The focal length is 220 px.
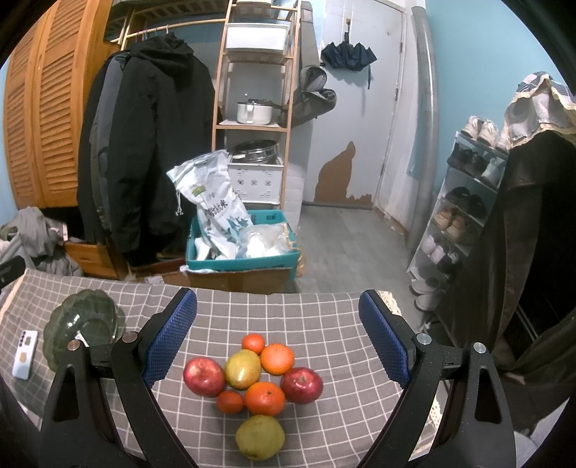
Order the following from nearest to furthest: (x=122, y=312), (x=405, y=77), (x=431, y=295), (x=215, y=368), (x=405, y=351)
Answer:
1. (x=405, y=351)
2. (x=215, y=368)
3. (x=122, y=312)
4. (x=431, y=295)
5. (x=405, y=77)

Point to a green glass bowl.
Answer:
(81, 324)

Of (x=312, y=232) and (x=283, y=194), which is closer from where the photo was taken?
(x=283, y=194)

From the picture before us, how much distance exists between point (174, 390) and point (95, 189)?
26.54 inches

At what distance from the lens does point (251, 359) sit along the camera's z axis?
334 millimetres

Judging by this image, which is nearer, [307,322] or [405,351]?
[405,351]

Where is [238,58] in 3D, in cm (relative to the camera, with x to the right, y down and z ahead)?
(-17.4, -75.9, 73.5)

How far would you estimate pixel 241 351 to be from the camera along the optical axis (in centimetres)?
35.0

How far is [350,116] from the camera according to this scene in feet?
4.864

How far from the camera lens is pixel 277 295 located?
0.498 metres

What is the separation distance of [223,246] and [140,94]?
578mm

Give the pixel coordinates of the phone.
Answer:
(24, 355)

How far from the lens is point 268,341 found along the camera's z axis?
1.380ft

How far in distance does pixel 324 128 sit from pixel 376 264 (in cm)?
104.6

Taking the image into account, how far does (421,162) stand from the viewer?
1374 millimetres

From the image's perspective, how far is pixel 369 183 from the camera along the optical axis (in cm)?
181.2

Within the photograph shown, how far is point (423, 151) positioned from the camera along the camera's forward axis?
3.971 ft

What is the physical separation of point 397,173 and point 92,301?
1.998m

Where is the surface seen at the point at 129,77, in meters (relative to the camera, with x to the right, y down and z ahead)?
(-0.468, -0.487, 0.448)
